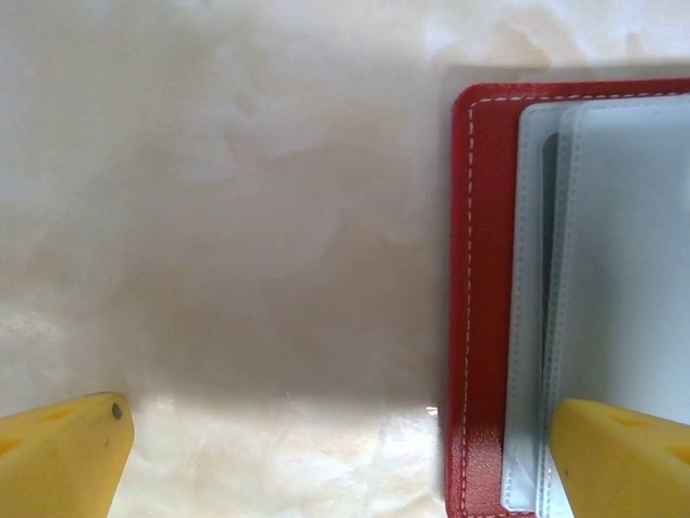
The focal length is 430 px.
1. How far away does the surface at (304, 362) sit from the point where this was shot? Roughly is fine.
0.10 meters
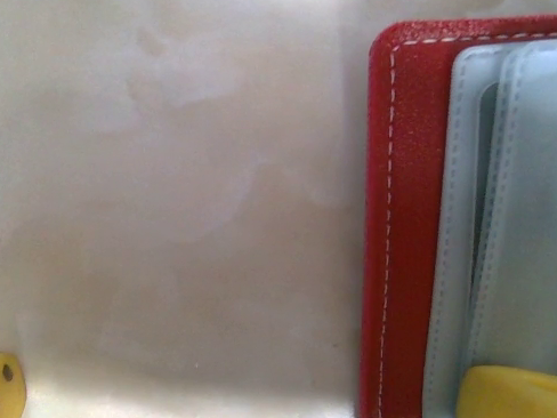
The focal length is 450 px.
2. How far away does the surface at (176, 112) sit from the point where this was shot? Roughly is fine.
0.08 meters
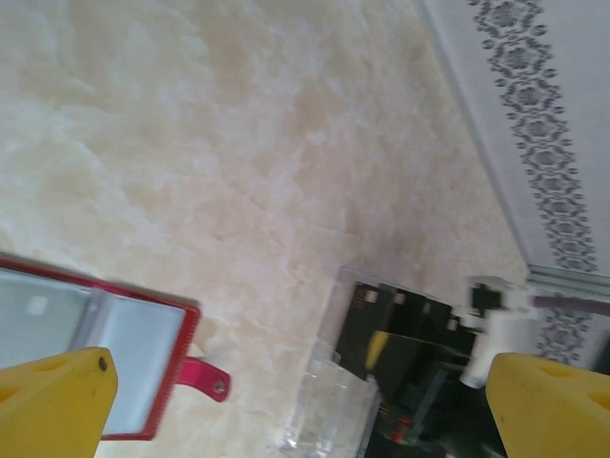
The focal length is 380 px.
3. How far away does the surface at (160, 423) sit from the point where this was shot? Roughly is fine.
0.29 meters
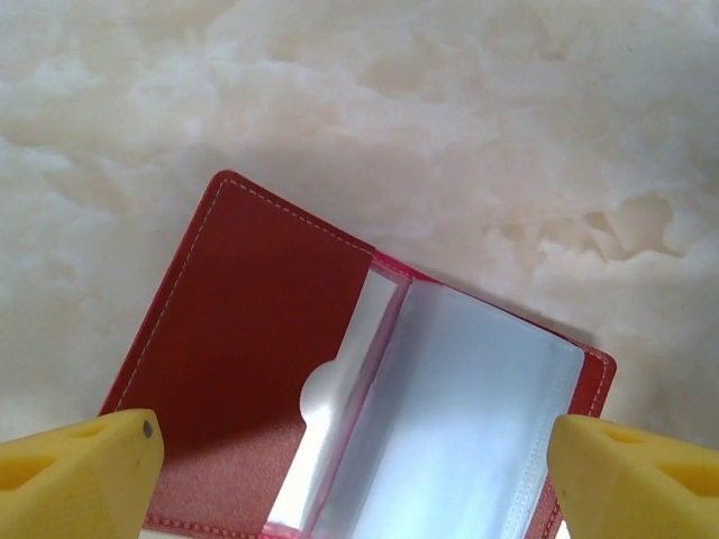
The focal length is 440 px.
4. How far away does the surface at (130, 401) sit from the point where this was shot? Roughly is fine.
0.13 meters
